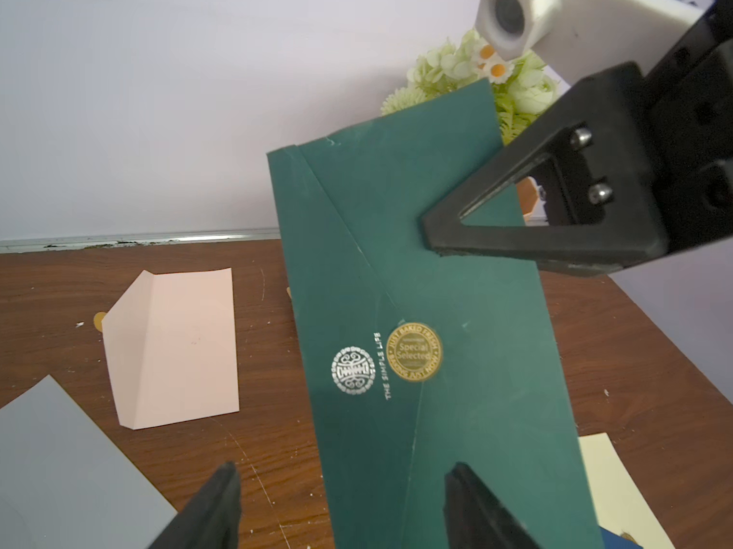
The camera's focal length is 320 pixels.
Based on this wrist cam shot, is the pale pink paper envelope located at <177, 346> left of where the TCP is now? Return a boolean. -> true
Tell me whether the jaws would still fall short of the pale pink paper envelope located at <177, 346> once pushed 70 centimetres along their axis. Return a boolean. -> false
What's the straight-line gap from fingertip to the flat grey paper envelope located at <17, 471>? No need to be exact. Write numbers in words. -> forty centimetres
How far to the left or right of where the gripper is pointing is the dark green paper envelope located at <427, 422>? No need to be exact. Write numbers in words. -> four centimetres right
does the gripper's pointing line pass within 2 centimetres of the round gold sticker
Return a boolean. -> false
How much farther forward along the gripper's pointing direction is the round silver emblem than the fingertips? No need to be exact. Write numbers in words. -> six centimetres
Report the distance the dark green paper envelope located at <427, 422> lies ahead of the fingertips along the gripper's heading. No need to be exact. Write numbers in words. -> four centimetres
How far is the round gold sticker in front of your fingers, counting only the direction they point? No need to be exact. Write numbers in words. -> six centimetres
